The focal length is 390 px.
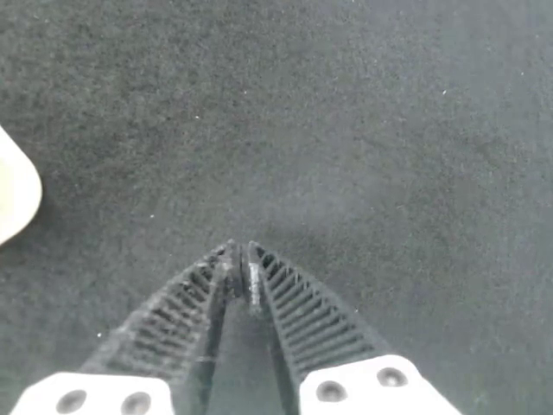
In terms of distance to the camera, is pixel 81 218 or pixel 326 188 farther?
pixel 326 188

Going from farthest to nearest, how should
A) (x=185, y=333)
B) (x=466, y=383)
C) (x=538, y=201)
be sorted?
(x=538, y=201) > (x=466, y=383) > (x=185, y=333)

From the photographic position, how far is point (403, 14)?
0.188 metres

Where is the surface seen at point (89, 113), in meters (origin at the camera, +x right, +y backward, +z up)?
(-0.070, -0.151, 0.034)

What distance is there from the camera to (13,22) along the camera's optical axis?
15.2 centimetres

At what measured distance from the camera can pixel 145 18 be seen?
162 millimetres

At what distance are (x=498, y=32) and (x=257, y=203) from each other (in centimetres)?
15.2

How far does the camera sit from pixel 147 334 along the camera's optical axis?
0.281 feet

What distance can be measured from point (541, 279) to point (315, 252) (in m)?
0.106

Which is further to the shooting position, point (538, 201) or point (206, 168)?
point (538, 201)

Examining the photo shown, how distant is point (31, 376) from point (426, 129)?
7.20 inches

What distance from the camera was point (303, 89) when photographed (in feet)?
0.559

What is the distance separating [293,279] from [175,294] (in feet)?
0.103

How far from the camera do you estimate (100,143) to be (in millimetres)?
150

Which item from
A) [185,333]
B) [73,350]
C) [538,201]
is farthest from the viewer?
[538,201]

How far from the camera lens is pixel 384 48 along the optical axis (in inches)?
7.17

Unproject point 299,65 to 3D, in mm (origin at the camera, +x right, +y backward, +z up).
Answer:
(12, -172, 60)

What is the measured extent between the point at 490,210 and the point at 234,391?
0.439 ft

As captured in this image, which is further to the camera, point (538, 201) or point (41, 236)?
point (538, 201)

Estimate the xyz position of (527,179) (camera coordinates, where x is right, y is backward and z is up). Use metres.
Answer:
(0.120, -0.184, 0.010)

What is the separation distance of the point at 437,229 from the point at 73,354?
0.493 feet

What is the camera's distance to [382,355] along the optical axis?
3.19 inches

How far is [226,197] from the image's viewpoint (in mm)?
156
